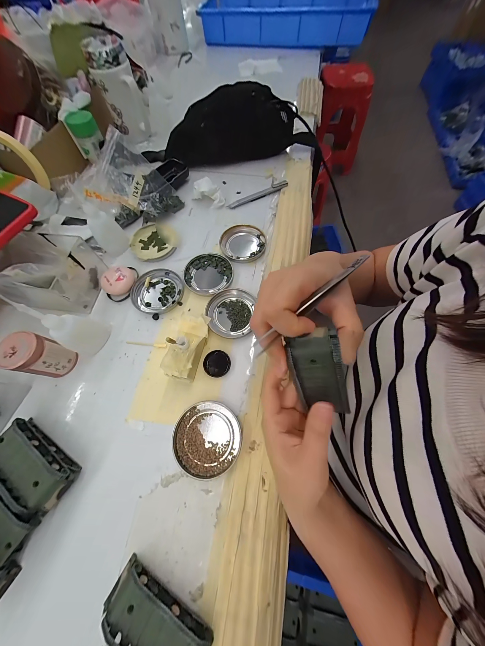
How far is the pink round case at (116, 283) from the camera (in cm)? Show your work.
Opposite edges: (100, 278), (137, 278)
True span ≈ 5.8 cm
Apparent span = 137 − 100 = 37 px
Focal length ≈ 210 px
Distance = focal length × true span / apparent span = 210 × 5.8 / 37 = 32.9 cm
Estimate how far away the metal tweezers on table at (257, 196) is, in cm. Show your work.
Opposite edges: (228, 208), (288, 182)
True span ≈ 12.6 cm
Apparent span = √((288 − 228)² + (208 − 182)²) = 65 px
Distance = focal length × true span / apparent span = 210 × 12.6 / 65 = 40.7 cm
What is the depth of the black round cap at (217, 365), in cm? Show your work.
Opposite edges: (217, 350), (217, 378)
True span ≈ 3.8 cm
Apparent span = 378 − 350 = 28 px
Distance = focal length × true span / apparent span = 210 × 3.8 / 28 = 28.5 cm
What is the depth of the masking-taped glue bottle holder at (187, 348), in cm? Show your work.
Opposite edges: (192, 316), (174, 377)
True span ≈ 8.4 cm
Apparent span = √((192 − 174)² + (377 − 316)²) = 64 px
Distance = focal length × true span / apparent span = 210 × 8.4 / 64 = 27.6 cm
